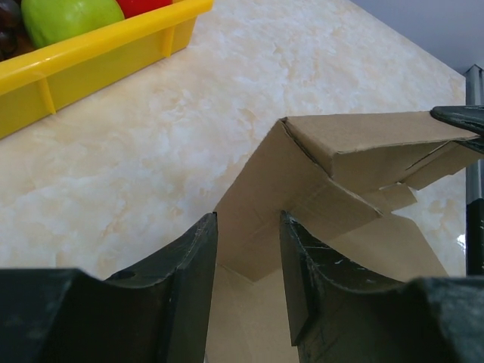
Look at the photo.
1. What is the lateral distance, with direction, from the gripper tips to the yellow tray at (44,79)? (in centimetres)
left: 13.5cm
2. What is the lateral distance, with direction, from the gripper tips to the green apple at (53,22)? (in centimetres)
left: 13.9cm
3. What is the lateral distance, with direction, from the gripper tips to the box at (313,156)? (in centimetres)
right: 2.6cm
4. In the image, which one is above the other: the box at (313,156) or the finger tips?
the box at (313,156)
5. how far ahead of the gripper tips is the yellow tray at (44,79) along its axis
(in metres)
0.093m
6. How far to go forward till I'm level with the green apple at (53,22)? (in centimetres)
13.7cm
